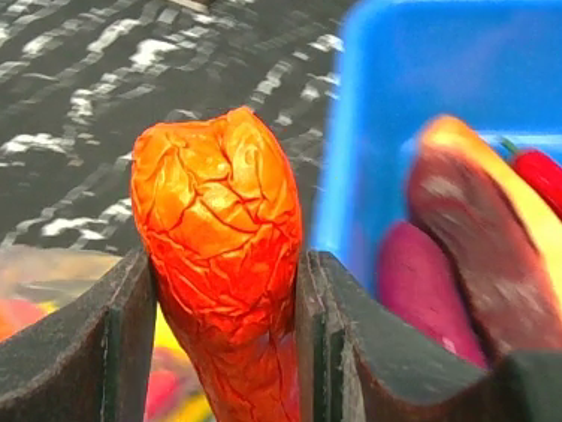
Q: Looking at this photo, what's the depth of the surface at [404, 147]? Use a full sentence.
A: Seen from the camera, the surface at [404, 147] lies at a depth of 49.1 centimetres.
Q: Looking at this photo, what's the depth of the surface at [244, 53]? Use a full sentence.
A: Seen from the camera, the surface at [244, 53] lies at a depth of 59.0 centimetres.
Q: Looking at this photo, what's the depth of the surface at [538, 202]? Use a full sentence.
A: Seen from the camera, the surface at [538, 202] lies at a depth of 43.4 centimetres.
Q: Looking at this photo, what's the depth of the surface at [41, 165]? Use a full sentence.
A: Seen from the camera, the surface at [41, 165] lies at a depth of 56.7 centimetres.
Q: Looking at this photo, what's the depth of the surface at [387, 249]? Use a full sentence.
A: Seen from the camera, the surface at [387, 249] lies at a depth of 41.5 centimetres.
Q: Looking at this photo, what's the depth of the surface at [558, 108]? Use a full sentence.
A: Seen from the camera, the surface at [558, 108] lies at a depth of 46.7 centimetres.
